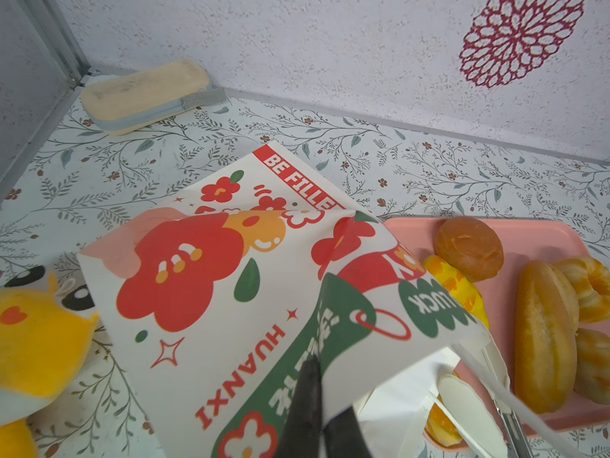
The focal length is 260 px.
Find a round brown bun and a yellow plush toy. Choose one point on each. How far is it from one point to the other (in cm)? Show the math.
Round brown bun: pixel (467, 244), depth ≈ 36.0 cm
Yellow plush toy: pixel (32, 323), depth ≈ 20.5 cm
Difference across the image ≈ 43.9 cm
Depth difference = 36.0 - 20.5 = 15.5 cm
Distance = √(difference across the image² + depth difference²) = √(43.9² + 15.5²) = 46.6 cm
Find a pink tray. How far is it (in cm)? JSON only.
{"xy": [546, 241], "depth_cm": 44.9}
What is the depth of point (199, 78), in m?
0.418
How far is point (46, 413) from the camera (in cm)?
23.6
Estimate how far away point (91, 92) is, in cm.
35.8
